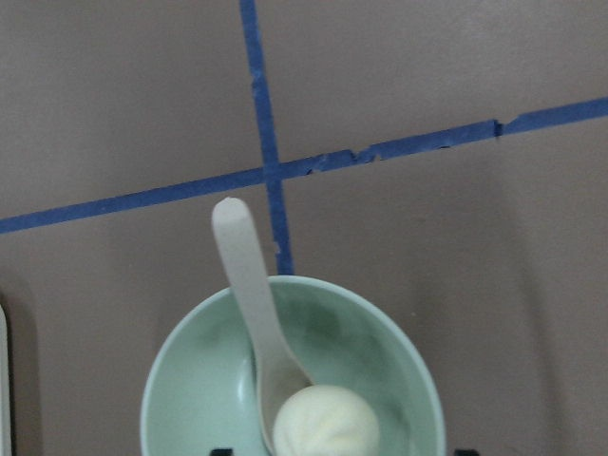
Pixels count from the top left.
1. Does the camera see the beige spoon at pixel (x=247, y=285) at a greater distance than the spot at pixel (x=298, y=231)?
No
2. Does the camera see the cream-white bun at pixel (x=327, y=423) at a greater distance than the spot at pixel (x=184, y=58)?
No
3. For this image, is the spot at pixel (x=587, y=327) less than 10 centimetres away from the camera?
No
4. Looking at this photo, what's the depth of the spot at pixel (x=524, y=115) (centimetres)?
Roughly 23.2 centimetres
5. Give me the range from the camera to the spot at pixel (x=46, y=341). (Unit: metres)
Roughly 0.281 metres
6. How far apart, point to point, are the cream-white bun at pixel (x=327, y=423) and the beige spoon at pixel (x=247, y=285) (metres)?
Roughly 0.076 metres
